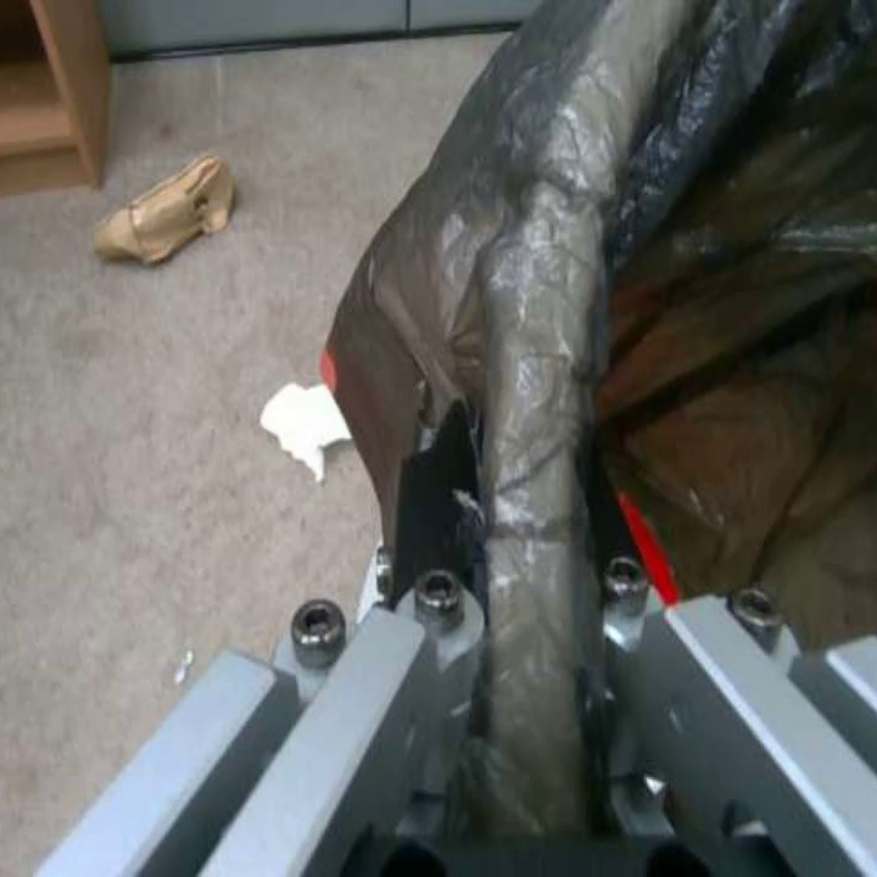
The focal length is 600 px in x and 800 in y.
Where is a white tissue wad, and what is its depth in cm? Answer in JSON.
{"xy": [307, 426], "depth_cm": 66.1}
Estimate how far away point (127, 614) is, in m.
0.566
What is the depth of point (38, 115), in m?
0.859
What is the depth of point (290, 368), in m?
0.729
